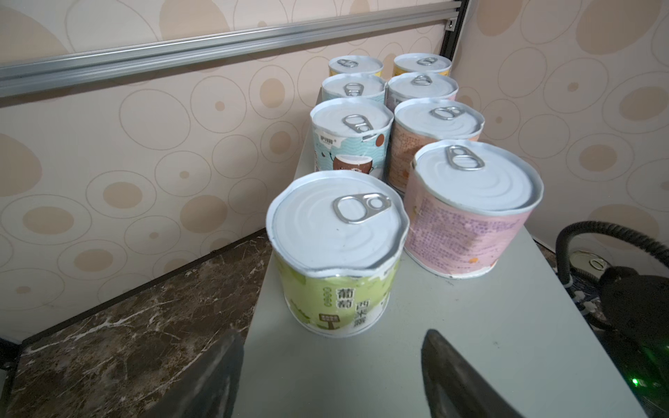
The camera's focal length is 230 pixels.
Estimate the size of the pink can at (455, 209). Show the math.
Actual size ≈ 9.6 cm
Endpoints: (418, 262), (499, 147)
Size in pixels = √((499 − 418)² + (262 − 147)²) = 141 px
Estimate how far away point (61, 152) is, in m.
0.376
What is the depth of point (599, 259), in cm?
45.7
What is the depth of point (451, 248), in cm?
15.2
